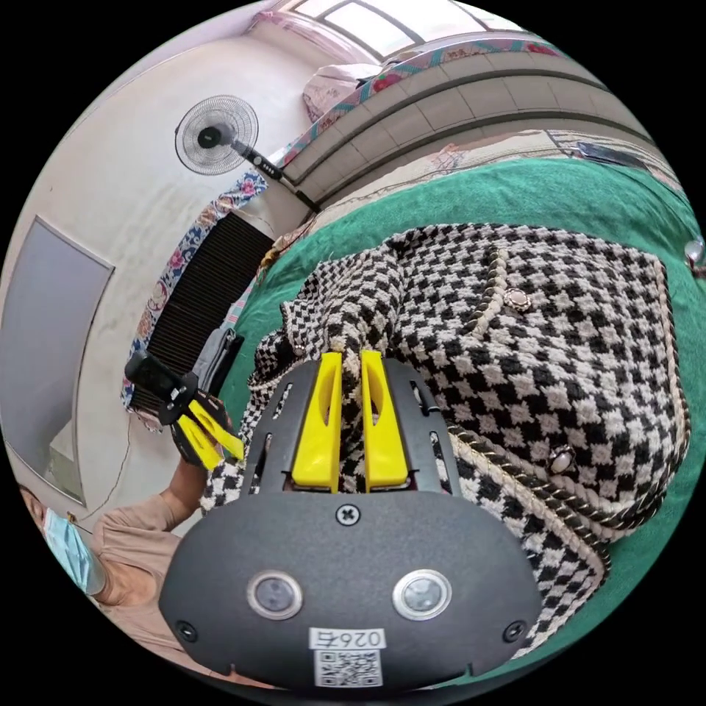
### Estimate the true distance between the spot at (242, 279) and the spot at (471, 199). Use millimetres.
1292 mm

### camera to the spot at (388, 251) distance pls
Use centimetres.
26.8 cm

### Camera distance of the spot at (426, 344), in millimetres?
171 mm

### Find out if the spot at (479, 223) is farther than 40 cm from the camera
No

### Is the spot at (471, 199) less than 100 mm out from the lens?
No

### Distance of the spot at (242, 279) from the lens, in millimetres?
1131 mm

